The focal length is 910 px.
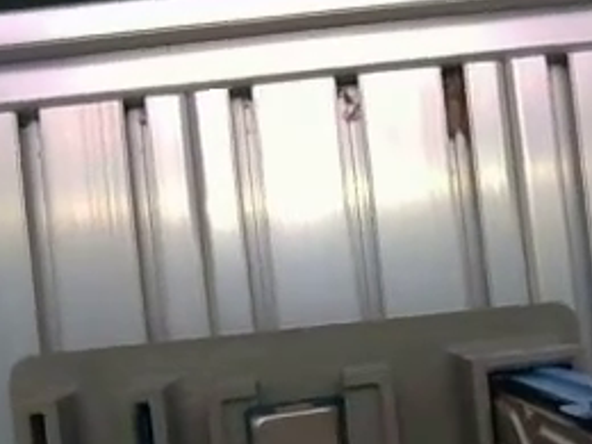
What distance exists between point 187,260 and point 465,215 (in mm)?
106

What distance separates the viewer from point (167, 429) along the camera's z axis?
30.5 centimetres

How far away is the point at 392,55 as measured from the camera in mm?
343

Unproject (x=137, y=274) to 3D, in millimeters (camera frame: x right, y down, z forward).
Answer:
(-59, 20, 338)

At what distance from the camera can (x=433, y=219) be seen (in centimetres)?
33.8

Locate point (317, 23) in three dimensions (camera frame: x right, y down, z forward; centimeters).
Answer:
(0.9, -7.5, 35.0)

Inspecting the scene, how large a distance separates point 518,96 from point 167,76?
132mm

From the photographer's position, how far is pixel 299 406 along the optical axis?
1.038ft

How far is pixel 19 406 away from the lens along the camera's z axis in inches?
11.99

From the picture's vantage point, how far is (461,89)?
1.132 ft

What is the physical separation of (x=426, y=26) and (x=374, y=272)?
9.6 centimetres

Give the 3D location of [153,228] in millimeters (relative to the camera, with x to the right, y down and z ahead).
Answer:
(-53, 3, 343)

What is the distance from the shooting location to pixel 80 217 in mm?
341

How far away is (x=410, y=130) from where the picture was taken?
34.1 centimetres

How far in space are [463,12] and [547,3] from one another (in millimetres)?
32

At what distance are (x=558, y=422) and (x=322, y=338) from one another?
125 millimetres

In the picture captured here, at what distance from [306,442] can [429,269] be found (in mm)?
79

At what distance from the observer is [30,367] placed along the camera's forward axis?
0.330 metres
